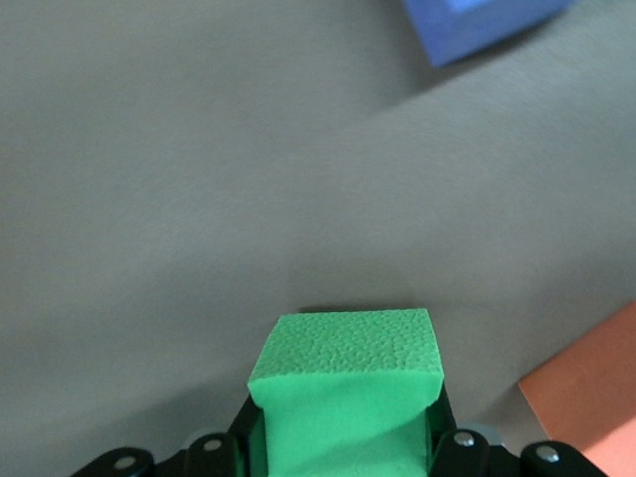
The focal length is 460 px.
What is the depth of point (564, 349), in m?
0.196
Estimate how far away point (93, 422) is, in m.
0.208
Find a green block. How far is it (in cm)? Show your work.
Location: (344, 384)
Edges: (264, 412), (424, 412)
Size in the image = 424 − 264 = 160 px
True size ≈ 4.8 cm
Distance from the camera = focal length × true size / size in the image = 460 × 4.8 / 160 = 13.8 cm
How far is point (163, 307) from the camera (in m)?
0.200
